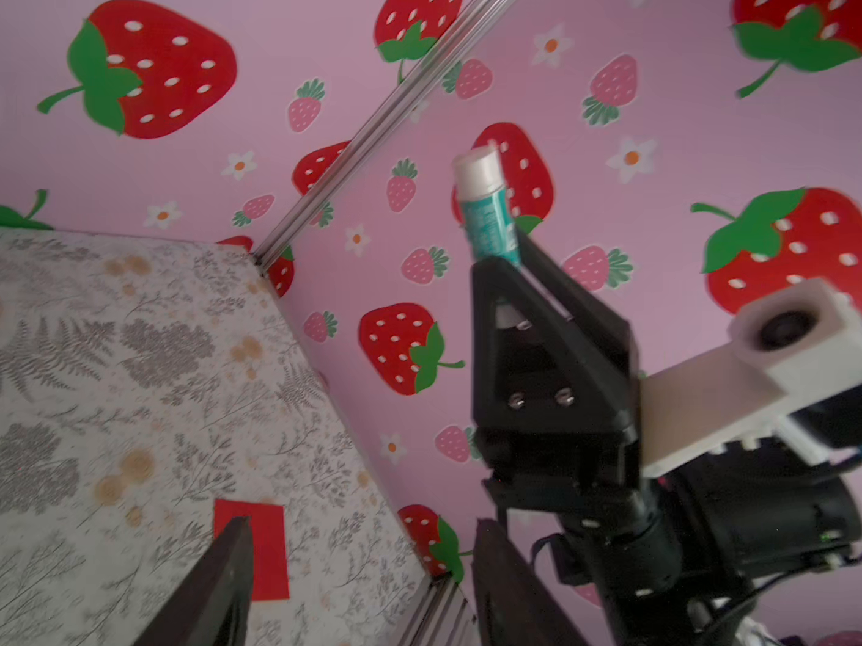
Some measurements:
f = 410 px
**Question:** Is the teal-green label still farther away than 19 cm along the line the tool tip is pointing?
**Answer:** no

**Question:** The teal-green label is on the left or the right of the end effector?
**Answer:** right

